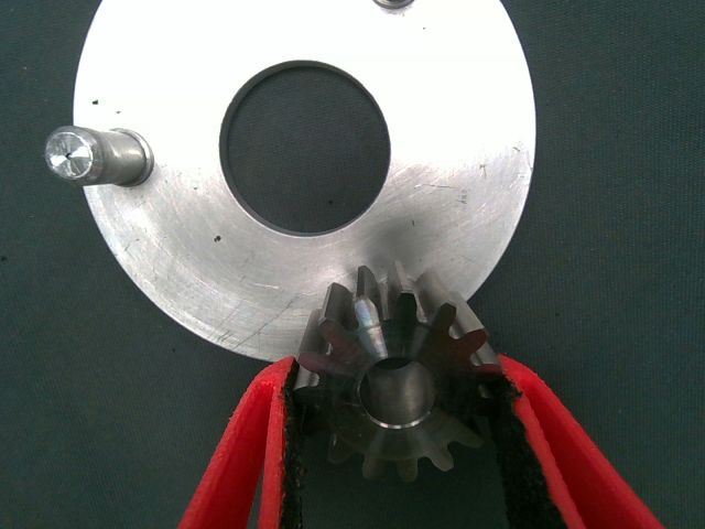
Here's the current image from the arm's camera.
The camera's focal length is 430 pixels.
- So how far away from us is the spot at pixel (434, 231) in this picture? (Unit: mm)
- Close to 131 mm.
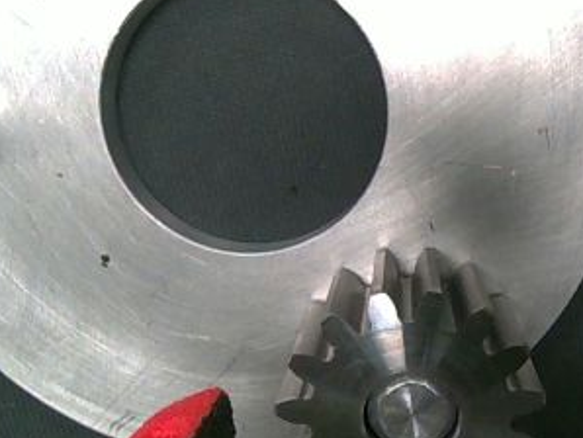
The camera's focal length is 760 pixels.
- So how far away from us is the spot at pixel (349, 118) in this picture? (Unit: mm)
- Close to 140 mm.
